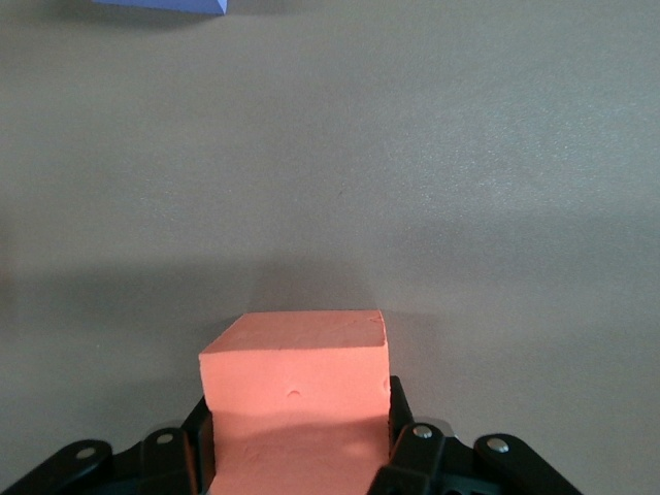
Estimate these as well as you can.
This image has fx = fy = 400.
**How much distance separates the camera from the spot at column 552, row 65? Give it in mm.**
173 mm

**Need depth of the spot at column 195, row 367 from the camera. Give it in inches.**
7 in

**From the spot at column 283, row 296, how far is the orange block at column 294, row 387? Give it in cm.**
6 cm

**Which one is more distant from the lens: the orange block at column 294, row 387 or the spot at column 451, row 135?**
The spot at column 451, row 135

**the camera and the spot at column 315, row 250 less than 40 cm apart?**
Yes

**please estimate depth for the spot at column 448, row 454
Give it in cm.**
11 cm

